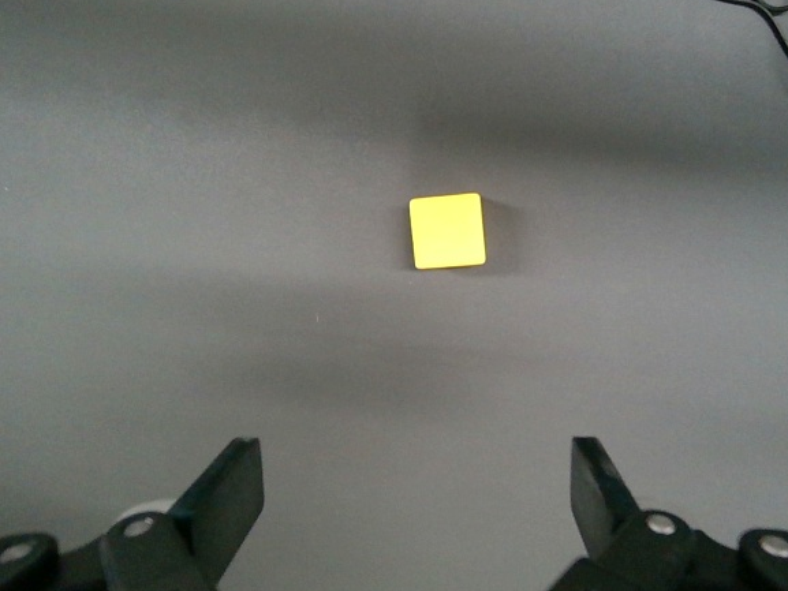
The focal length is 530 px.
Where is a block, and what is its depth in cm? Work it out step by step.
Position in the image: (447, 220)
Opposite edges: (444, 195), (451, 267)
Size in pixels = √((451 - 444)² + (267 - 195)²) = 72 px
Actual size ≈ 5.1 cm
Distance = focal length × actual size / size in pixels = 530 × 5.1 / 72 = 37.5 cm
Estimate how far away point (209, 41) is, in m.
0.42
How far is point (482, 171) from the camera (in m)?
0.42
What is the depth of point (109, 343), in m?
0.45
